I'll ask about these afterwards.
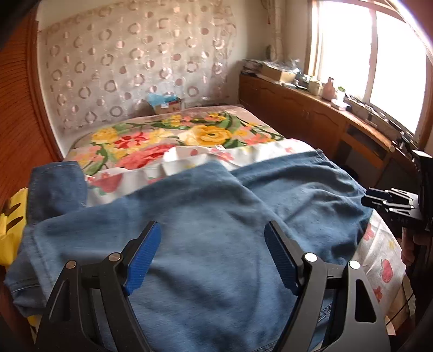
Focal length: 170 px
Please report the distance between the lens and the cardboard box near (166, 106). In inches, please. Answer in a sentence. By my estimate, the cardboard box near (166, 106) is 58.7 inches from the camera.
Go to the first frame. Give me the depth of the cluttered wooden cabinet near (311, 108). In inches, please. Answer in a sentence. The camera sees the cluttered wooden cabinet near (311, 108) at a depth of 42.6 inches.
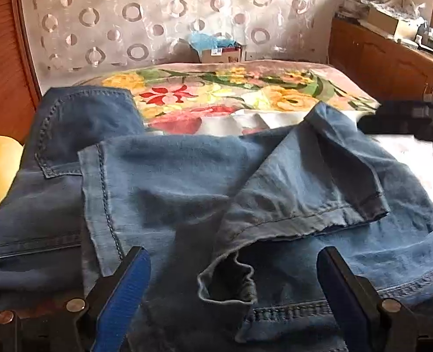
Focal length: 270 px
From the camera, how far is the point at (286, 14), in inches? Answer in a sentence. From where the picture was taken, the point at (286, 14) is about 65.0 inches away.
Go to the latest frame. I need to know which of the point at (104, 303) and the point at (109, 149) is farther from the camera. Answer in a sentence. In terms of distance to the camera, between the point at (104, 303) and the point at (109, 149) the larger belongs to the point at (109, 149).
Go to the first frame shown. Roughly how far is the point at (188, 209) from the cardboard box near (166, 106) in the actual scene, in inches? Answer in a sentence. Measured in 3D, the distance from the point at (188, 209) to the cardboard box near (166, 106) is 62.2 inches.
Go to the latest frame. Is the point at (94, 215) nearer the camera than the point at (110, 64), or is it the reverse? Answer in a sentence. Of the point at (94, 215) and the point at (110, 64), nearest the camera position is the point at (94, 215).
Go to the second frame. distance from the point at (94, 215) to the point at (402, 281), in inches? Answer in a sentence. The 3D distance between the point at (94, 215) and the point at (402, 281) comes to 7.8 inches.
